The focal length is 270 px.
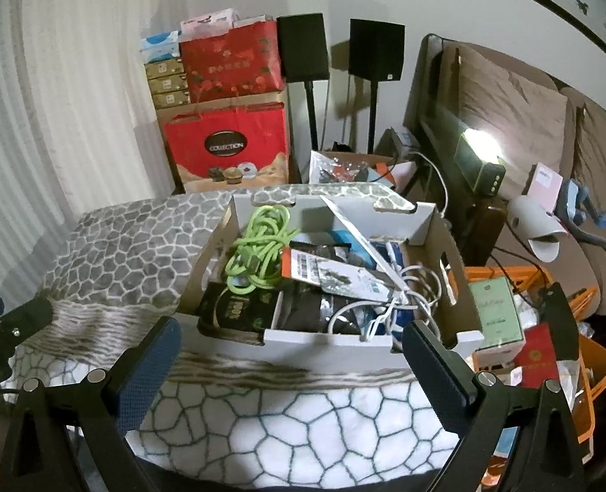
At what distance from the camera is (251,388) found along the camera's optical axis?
0.689 ft

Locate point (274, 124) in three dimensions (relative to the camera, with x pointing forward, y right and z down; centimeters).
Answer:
(64.0, -6.9, -30.7)

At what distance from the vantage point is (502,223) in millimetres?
434

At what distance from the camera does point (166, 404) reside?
192mm

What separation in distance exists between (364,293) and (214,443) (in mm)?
177

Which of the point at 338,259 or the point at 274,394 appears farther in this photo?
the point at 338,259

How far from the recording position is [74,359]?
0.694ft

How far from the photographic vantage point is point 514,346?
274mm

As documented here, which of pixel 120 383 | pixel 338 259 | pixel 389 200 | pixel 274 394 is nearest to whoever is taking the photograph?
pixel 120 383

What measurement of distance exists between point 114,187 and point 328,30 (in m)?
0.93

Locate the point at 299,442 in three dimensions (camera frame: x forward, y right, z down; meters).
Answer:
(0.173, -0.001, 0.154)

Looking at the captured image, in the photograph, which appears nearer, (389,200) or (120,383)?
(120,383)

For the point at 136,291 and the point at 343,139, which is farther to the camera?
the point at 343,139

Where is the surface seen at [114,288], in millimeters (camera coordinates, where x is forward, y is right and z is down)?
(293, -246, 58)

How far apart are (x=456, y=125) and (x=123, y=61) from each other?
0.99 m

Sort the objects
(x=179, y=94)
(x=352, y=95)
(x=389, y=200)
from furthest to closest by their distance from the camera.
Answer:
(x=352, y=95) → (x=179, y=94) → (x=389, y=200)

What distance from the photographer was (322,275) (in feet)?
0.72

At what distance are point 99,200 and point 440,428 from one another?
70.9 centimetres

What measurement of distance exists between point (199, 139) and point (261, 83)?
0.23 m

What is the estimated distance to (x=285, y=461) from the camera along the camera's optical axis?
0.16m

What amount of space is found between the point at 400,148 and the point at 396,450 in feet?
3.02

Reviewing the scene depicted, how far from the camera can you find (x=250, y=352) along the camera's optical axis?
201 millimetres

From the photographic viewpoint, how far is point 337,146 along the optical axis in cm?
102.6
